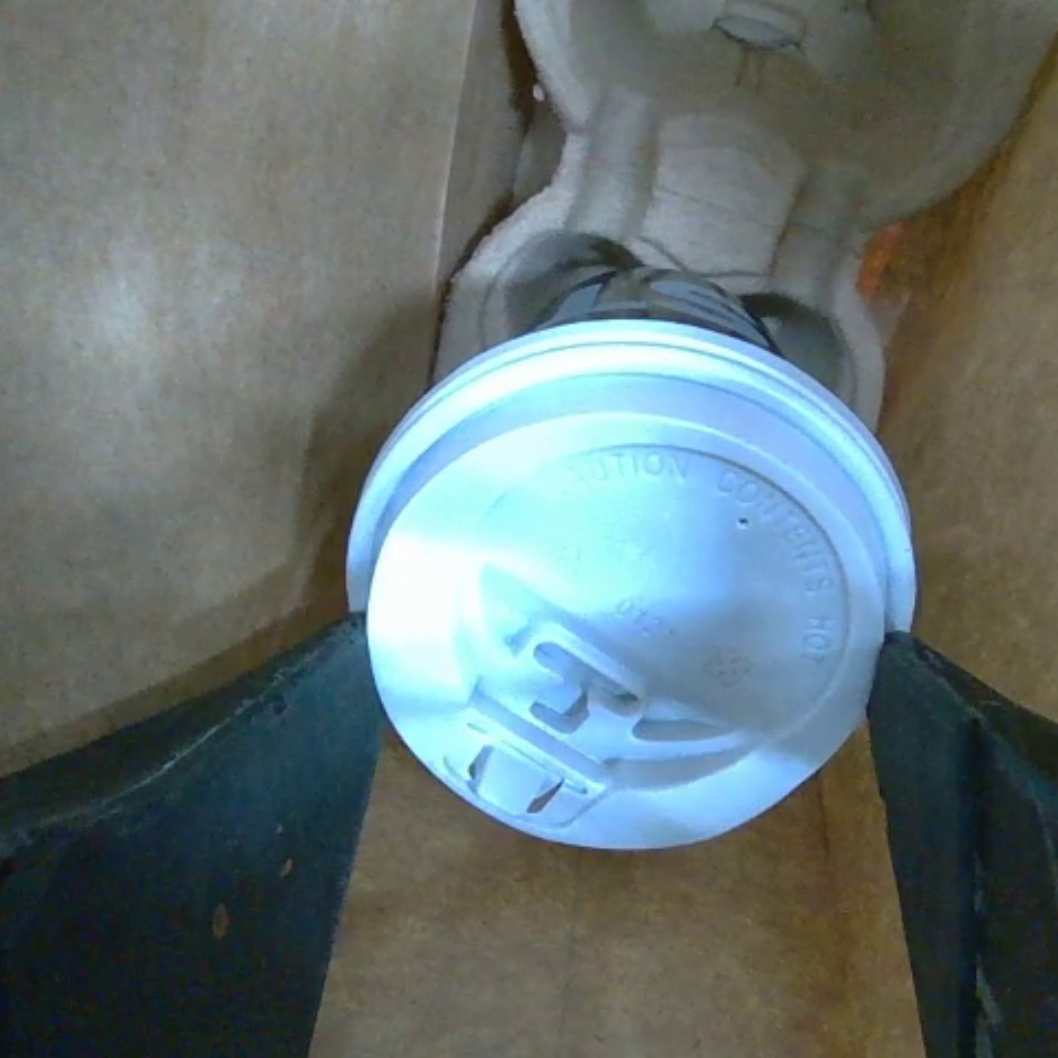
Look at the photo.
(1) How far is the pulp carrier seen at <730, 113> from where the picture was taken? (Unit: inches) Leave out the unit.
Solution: 8.1
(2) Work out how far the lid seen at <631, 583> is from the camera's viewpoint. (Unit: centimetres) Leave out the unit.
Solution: 13.3
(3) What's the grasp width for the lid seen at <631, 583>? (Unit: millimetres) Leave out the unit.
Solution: 79
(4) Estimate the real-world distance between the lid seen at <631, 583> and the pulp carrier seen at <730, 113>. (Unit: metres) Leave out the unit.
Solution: 0.124
